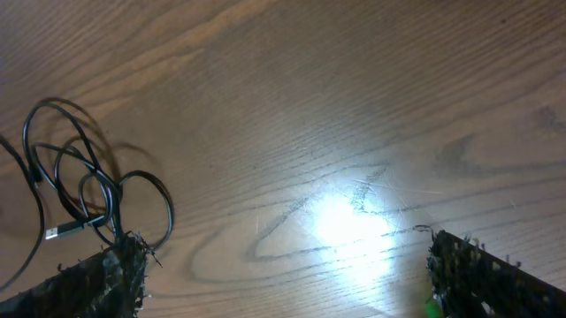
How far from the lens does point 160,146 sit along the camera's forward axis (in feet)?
1.08

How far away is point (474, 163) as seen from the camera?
254 millimetres

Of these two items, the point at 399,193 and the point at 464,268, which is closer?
the point at 464,268

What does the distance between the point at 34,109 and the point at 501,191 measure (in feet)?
1.74

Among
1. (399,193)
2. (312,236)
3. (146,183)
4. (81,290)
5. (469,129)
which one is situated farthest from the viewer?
(146,183)

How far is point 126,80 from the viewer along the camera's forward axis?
31.7 cm

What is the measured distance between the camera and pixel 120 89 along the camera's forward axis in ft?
1.06

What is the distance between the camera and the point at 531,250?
0.858 ft

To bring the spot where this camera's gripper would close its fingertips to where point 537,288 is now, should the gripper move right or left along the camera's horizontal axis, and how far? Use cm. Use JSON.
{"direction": "right", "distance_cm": 5.4}

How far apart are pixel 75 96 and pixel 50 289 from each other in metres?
0.35

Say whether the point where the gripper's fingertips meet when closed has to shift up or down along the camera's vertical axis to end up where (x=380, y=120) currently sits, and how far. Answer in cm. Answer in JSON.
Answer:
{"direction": "up", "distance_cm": 6.9}

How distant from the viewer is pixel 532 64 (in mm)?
224

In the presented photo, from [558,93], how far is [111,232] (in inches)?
19.64

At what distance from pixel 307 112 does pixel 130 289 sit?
0.22 meters

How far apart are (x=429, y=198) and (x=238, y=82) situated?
216 millimetres

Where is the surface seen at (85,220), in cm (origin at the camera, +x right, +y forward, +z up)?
(-26.5, 38.6, -8.5)

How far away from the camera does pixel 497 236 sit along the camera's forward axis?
0.27 meters

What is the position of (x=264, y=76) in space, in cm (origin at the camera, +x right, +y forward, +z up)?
(-1.5, 27.8, 7.9)

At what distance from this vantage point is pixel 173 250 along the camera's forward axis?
0.37 meters

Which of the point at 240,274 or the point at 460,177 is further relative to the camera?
the point at 240,274

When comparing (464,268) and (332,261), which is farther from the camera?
(332,261)

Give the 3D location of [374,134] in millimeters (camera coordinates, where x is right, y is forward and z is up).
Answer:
(88, 268, 21)

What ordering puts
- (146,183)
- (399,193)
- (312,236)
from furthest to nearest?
(146,183), (312,236), (399,193)

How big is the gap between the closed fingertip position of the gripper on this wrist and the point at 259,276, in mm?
274

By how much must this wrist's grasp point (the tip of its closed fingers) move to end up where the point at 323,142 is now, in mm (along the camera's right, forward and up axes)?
(42, 187, 50)

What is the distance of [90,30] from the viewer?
311 millimetres

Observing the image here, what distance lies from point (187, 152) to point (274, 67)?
0.14 meters
